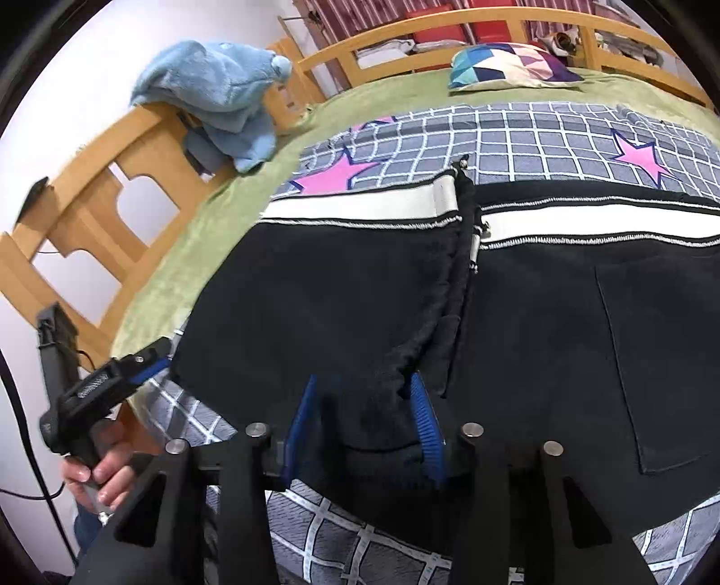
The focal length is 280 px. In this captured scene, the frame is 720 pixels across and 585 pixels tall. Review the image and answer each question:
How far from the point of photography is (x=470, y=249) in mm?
185

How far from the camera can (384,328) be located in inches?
7.30

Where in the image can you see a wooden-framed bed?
(90, 180)

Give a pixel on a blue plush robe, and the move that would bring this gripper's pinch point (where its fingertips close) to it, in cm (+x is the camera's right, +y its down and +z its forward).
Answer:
(216, 95), offset (-36.1, -54.8, 32.1)

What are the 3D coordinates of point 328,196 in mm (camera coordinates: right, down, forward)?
(-41, -122, 289)

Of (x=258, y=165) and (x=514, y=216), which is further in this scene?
(x=258, y=165)

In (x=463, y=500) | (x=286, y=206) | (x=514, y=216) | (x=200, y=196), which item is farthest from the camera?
(x=200, y=196)

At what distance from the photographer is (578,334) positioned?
0.13 meters

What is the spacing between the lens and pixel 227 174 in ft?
2.27

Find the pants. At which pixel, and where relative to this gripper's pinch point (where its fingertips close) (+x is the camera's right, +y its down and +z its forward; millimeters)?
(342,293), offset (-19, -47, 86)

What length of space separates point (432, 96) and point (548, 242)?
0.62m

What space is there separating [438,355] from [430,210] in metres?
0.12

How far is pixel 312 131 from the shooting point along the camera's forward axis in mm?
707

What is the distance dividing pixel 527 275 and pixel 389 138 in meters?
0.35

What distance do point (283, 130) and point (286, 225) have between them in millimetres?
833

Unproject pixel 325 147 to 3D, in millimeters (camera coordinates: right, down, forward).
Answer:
(-74, -297, 454)

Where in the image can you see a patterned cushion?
(509, 65)

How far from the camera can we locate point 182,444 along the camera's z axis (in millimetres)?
64

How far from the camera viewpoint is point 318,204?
289 millimetres

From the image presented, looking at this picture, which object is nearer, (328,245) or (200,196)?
(328,245)

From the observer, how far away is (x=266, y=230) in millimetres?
309
